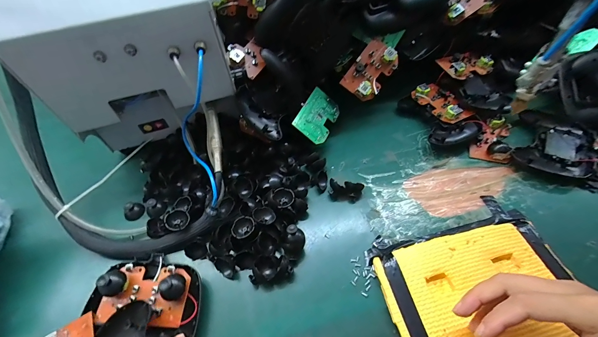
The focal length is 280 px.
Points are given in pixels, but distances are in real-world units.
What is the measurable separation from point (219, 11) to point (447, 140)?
384 millimetres

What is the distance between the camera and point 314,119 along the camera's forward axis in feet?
1.361

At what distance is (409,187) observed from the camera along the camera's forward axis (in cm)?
38.0

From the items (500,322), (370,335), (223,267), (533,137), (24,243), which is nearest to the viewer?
(500,322)

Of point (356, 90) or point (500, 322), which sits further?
point (356, 90)

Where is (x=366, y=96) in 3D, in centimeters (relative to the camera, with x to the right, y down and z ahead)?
(10.5, -11.1, 42.8)

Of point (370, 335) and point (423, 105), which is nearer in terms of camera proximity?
point (370, 335)

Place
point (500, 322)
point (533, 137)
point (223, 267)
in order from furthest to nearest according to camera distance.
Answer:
point (533, 137), point (223, 267), point (500, 322)

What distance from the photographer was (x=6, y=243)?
36.2 cm

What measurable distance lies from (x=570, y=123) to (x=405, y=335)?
0.400 meters

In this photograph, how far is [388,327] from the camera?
27.8 centimetres

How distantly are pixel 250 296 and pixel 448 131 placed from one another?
367 mm

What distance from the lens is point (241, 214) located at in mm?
339

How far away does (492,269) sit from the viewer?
29.6 cm

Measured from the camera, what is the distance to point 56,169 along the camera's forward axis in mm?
466

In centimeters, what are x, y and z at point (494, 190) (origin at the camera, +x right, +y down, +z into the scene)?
(26.2, 2.9, 37.0)

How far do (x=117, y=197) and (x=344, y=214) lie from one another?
33.9 centimetres

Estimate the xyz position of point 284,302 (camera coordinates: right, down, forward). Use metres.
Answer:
(-0.016, 0.147, 0.301)

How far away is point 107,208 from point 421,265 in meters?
0.435

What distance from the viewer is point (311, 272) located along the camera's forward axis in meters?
0.323

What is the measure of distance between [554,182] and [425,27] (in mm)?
288

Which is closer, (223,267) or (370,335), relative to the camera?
(370,335)

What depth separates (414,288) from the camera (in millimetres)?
285
